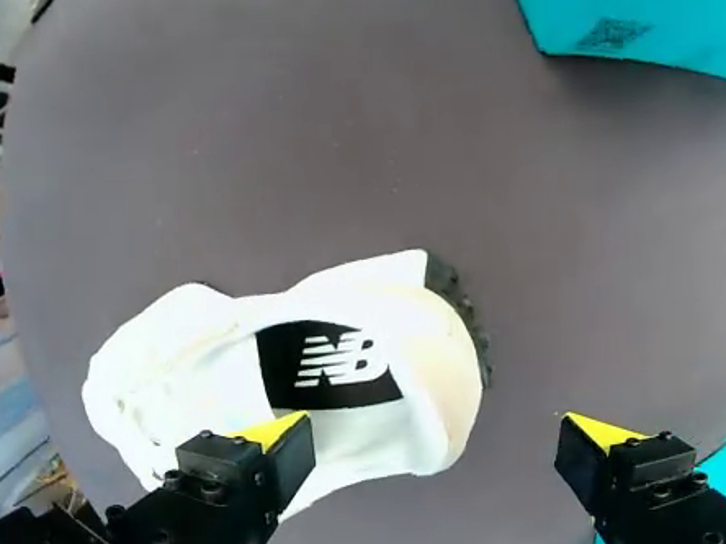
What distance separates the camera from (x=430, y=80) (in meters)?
0.19

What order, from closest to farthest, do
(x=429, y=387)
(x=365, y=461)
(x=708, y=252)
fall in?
(x=429, y=387) < (x=365, y=461) < (x=708, y=252)

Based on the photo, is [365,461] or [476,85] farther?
[476,85]

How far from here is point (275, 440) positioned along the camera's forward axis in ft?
0.28

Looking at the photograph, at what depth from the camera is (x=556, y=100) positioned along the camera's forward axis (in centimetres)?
18.2

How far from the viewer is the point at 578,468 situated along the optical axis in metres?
0.08

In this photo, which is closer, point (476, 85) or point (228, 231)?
point (476, 85)

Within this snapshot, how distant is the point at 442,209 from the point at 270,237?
0.11 m

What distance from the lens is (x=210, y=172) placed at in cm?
21.3

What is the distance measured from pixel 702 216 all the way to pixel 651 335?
4.43 inches

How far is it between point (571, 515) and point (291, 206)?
34.7 cm

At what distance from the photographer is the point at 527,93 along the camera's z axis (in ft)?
0.60

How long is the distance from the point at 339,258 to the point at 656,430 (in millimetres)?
303

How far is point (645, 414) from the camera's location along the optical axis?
195 millimetres

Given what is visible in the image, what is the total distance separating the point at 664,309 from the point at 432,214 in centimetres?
19.4

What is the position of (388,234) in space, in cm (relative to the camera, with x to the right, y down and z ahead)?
(1.5, -2.2, 20.4)

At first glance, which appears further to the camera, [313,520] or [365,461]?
[313,520]

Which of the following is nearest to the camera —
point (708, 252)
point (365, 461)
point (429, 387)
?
point (429, 387)

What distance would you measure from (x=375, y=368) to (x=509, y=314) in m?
0.10

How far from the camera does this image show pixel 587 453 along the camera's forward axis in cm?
7.3

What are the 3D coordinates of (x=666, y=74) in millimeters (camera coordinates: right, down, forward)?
(232, -174, 163)

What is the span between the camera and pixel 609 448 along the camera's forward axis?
0.210 ft

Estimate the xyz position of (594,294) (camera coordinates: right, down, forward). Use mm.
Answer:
(153, 14, 192)
